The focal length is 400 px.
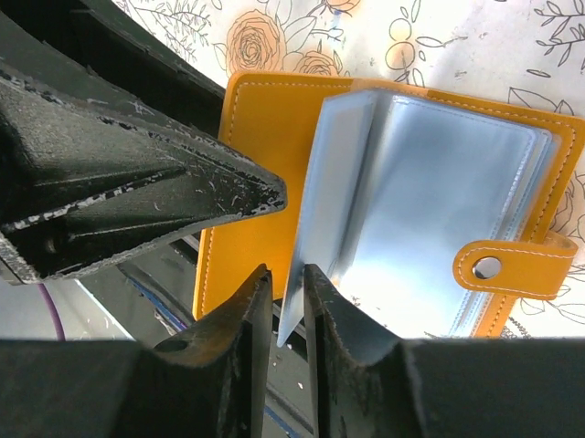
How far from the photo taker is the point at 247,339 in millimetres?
84

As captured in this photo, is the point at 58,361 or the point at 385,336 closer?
the point at 58,361

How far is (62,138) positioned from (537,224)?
6.24 inches

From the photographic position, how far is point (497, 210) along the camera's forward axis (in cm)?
14.8

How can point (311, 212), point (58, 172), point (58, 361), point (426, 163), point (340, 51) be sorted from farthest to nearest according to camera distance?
point (340, 51), point (426, 163), point (311, 212), point (58, 172), point (58, 361)

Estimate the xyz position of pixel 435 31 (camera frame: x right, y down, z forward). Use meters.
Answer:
(0.056, -0.074, 0.156)

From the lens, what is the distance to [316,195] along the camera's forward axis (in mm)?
134

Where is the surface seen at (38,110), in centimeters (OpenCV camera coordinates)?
(-6.3, -2.7, 9.7)

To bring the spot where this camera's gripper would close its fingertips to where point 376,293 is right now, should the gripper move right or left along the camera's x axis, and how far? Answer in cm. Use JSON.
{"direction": "right", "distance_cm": 4.3}

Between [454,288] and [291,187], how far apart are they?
0.084 metres

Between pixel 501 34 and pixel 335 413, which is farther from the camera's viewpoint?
pixel 501 34

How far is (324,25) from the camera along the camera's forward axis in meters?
0.182

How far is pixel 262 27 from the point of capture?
201mm

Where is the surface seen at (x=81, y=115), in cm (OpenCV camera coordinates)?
(-5.0, -2.4, 9.2)

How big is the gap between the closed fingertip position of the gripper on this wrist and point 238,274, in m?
0.027

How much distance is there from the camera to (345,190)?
16.2 cm

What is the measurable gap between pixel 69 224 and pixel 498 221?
15.1 cm

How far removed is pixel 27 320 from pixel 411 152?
55.0cm

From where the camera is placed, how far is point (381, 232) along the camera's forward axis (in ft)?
0.584

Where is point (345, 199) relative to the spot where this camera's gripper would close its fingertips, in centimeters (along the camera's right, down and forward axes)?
(2.4, -2.8, 1.6)

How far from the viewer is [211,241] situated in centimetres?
15.6

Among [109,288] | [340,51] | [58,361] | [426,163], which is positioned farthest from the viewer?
[109,288]

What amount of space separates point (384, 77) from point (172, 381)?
16.0 cm

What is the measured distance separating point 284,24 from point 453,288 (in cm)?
14.7

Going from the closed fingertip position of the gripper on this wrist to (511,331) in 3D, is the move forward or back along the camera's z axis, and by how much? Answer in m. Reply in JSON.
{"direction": "forward", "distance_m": 0.019}

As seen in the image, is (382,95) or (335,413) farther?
(382,95)

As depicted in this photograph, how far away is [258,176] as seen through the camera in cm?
12.0
